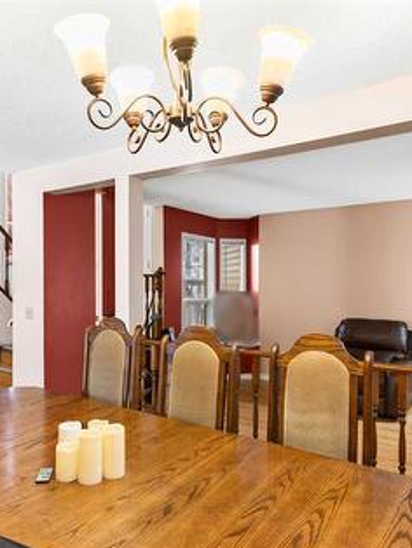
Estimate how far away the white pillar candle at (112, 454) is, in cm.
141.2
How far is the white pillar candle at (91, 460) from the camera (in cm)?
138.2
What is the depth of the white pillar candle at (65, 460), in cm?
139.6
